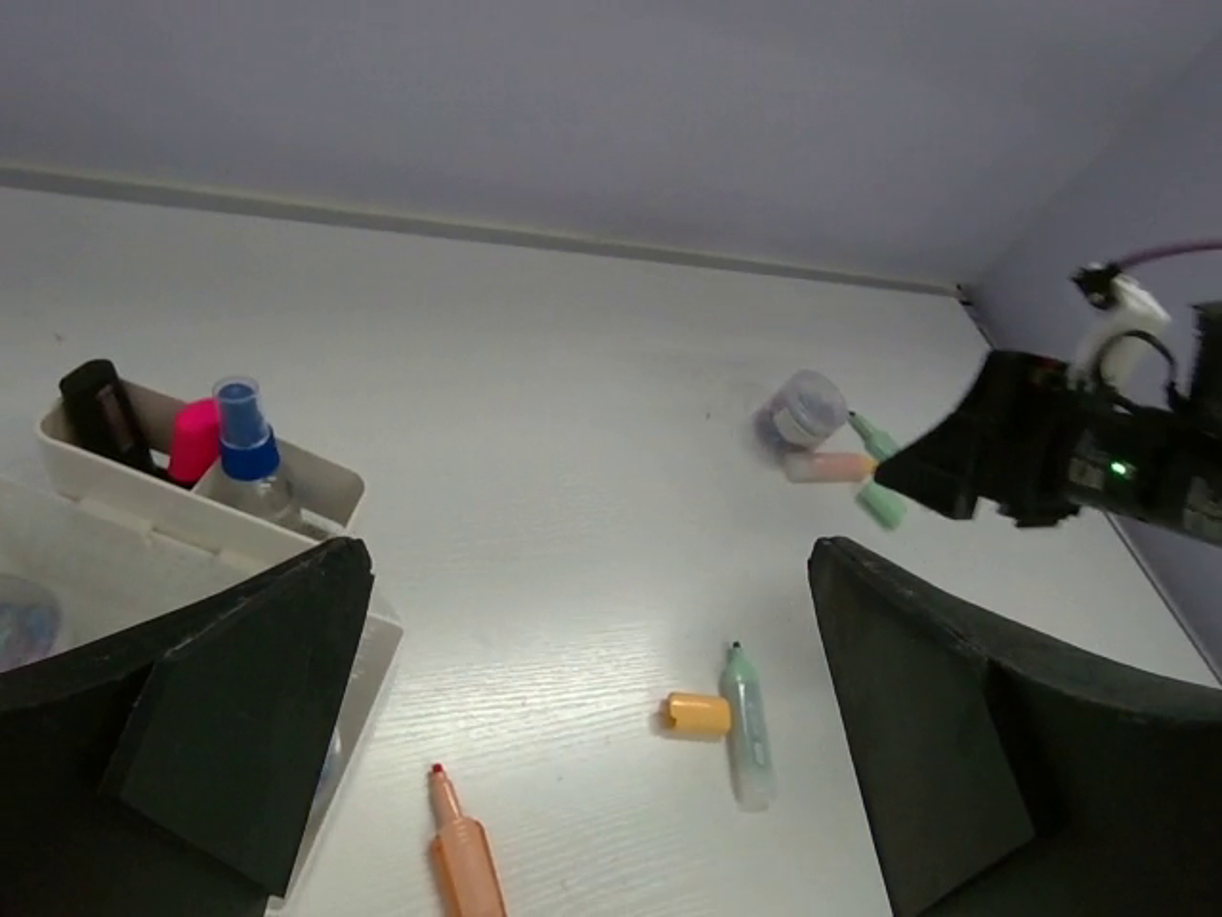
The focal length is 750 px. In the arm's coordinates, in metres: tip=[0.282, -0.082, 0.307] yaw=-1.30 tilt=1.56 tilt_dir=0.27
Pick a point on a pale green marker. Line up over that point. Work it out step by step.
Pale green marker: at (753, 774)
Spot straight below the gripper: (391, 855)
Gap right in the image ≈ 0.207 m
Gap up in the image ≈ 0.058 m
Image right, in the arm's axes = (cos(yaw), sin(yaw)) = (cos(-1.30), sin(-1.30)) = (0.267, -0.964)
Image up, in the arm's axes = (-sin(yaw), cos(yaw)) = (0.964, 0.267)
Move = gap right × image right + gap up × image up = 0.207 × (0.267, -0.964) + 0.058 × (0.964, 0.267) = (0.111, -0.184) m
Goal = tip + move = (0.282, -0.082) + (0.111, -0.184) = (0.393, -0.266) m
Distance to move = √(0.111² + (-0.184)²) = 0.215 m
Lined up to begin with (within 0.02 m)? 0.215 ≥ 0.02, so no
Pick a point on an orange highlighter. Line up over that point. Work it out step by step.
Orange highlighter: at (461, 849)
Spot straight below the gripper: (391, 855)
Gap right in the image ≈ 0.032 m
Gap up in the image ≈ 0.003 m
Image right, in the arm's axes = (cos(yaw), sin(yaw)) = (cos(-1.30), sin(-1.30)) = (0.267, -0.964)
Image up, in the arm's axes = (-sin(yaw), cos(yaw)) = (0.964, 0.267)
Move = gap right × image right + gap up × image up = 0.032 × (0.267, -0.964) + 0.003 × (0.964, 0.267) = (0.011, -0.030) m
Goal = tip + move = (0.282, -0.082) + (0.011, -0.030) = (0.293, -0.112) m
Distance to move = √(0.011² + (-0.030)²) = 0.032 m
Lined up to begin with (within 0.02 m)? 0.032 ≥ 0.02, so no
